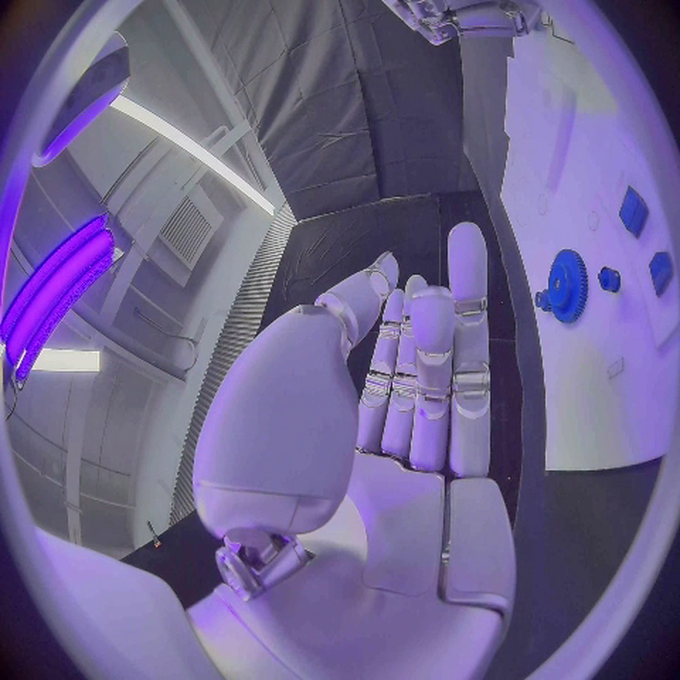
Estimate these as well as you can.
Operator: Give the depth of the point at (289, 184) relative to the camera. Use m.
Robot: About 1.29 metres.
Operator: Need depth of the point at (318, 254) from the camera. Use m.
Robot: About 1.22 metres from the camera.
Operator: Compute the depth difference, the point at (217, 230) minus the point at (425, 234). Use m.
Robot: That's about 0.89 metres.
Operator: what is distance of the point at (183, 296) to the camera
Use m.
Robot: Depth: 1.52 metres.
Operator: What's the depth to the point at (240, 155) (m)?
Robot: Close to 2.06 metres.
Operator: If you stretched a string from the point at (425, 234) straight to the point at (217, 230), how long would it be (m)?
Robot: Somewhere around 2.19 metres.
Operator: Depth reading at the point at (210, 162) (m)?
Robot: The point at (210, 162) sits about 1.05 metres away.
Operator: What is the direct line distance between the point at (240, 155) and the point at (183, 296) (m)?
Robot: About 1.90 metres, straight-line.
